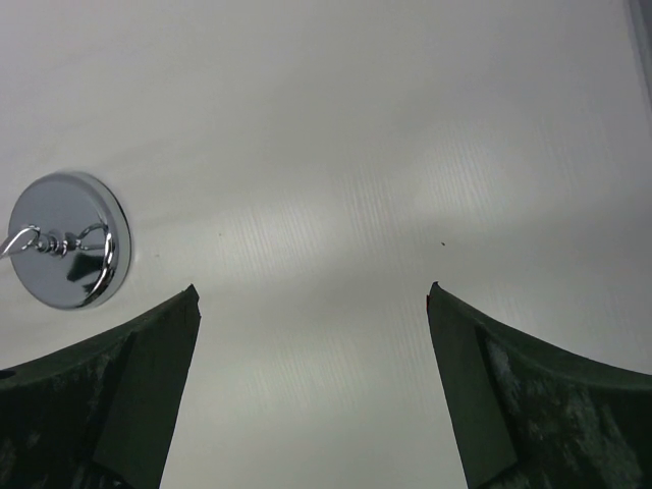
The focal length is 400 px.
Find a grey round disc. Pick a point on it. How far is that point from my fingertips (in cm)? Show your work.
Where the fingertips would meet: pixel (312, 299), depth ≈ 14.9 cm
Grey round disc: pixel (62, 203), depth ≈ 40.5 cm
Ahead = object depth - fingertip depth = 40.5 - 14.9 = 25.6 cm
Right of the fingertips ≈ -26.7 cm
Down from the fingertips ≈ -6.4 cm
Distance = sqrt(ahead^2 + right^2 + down^2) = sqrt(25.6^2 + (-26.7)^2 + (-6.4)^2) = 37.5 cm
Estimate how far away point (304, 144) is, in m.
0.356
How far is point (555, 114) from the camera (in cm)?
30.3
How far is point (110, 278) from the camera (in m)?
0.404
